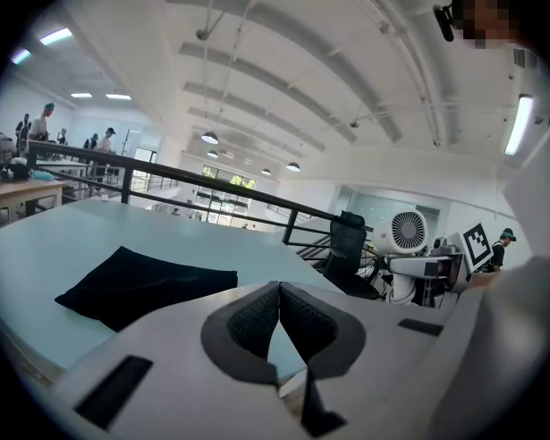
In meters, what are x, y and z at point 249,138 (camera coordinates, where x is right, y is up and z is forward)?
(-1.277, 3.975, 5.894)

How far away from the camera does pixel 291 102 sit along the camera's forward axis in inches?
123.22

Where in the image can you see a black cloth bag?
[142,285]

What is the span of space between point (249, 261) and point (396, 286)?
0.47m

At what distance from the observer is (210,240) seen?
0.59 m

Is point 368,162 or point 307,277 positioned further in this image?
point 368,162

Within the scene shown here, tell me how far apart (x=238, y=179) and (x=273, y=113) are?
3.65 metres

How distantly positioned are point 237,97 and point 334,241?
500.3 cm

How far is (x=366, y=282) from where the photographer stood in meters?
1.25

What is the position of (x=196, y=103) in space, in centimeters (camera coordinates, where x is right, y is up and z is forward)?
(-291.9, 425.1, 358.1)

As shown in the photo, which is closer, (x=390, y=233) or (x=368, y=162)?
(x=390, y=233)

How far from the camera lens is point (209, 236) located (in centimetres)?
62.2

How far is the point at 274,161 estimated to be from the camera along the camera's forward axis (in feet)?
23.24

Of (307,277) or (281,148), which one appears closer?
(307,277)

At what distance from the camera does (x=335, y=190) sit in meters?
4.78

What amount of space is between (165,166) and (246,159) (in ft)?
21.64

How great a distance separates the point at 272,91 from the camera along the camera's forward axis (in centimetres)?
285.1

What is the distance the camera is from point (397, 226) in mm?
166
